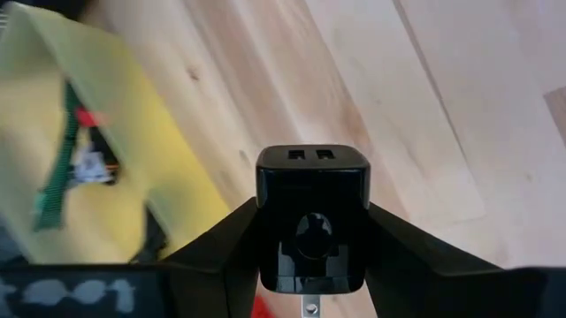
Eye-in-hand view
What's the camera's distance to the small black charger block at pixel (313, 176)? 0.073 meters
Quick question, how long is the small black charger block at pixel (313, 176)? 0.044 meters
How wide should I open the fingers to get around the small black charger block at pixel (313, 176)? 0.029 meters
